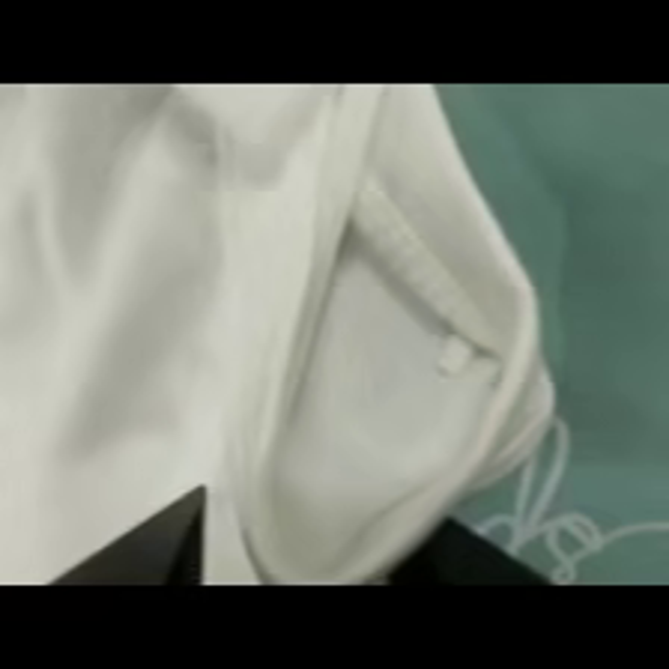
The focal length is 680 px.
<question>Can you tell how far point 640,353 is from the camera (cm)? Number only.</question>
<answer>14.7</answer>
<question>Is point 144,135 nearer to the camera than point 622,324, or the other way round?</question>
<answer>point 622,324</answer>
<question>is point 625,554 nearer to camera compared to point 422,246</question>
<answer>no</answer>
